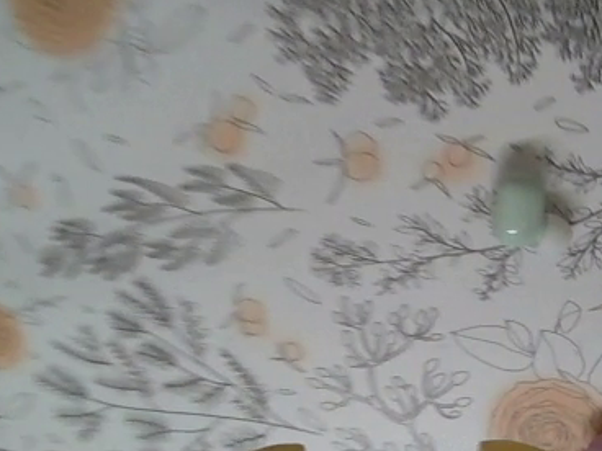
From point (71, 417), how far is point (264, 15) (inches)?
approximately 7.0 inches
When you look at this photo, can you tell me which of the two, point (71, 417) or point (422, 160), is positioned farther away from the camera that took it?
point (71, 417)
the depth at point (336, 388) (inches)?
approximately 8.6 inches
What's the depth to point (264, 15) (inches)?
approximately 7.9 inches
Taking point (576, 185) as the reference, how far behind it is point (437, 366) in depth (inches)?
approximately 1.1 inches
I want to know how far point (388, 146) is from the camera. I need it in inches.
approximately 7.6 inches
How much is the distance from point (576, 185) to point (422, 160) (inches)?
approximately 1.8 inches
